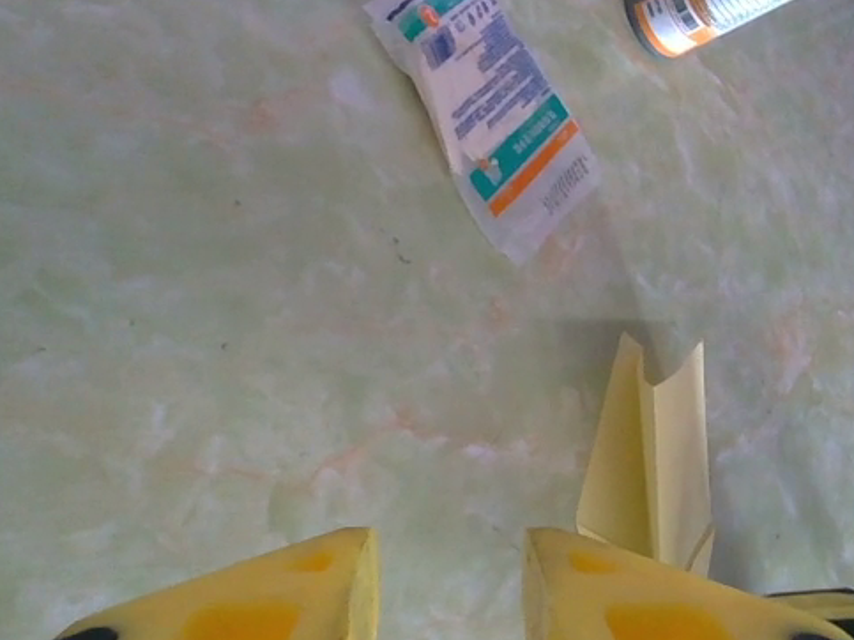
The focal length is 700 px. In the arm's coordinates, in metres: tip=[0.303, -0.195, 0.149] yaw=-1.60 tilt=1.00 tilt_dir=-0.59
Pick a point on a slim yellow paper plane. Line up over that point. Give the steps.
Slim yellow paper plane: pixel (663, 464)
Spot straight below the gripper: (152, 506)
Error right in the image: about 0.234 m
Error up in the image: about 0.023 m
Image right, in the arm's axes = (cos(yaw), sin(yaw)) = (cos(-1.60), sin(-1.60)) = (-0.029, -1.000)
Image up, in the arm's axes = (-sin(yaw), cos(yaw)) = (1.000, -0.029)
Move = error right * image right + error up * image up = 0.234 * (-0.029, -1.000) + 0.023 * (1.000, -0.029) = (0.016, -0.235) m
Target = tip + move = (0.303, -0.195) + (0.016, -0.235) = (0.319, -0.430) m
Length of the move = sqrt(0.016^2 + (-0.235)^2) = 0.236 m
Lined up before moving (within 0.02 m)? 0.236 >= 0.02, so no
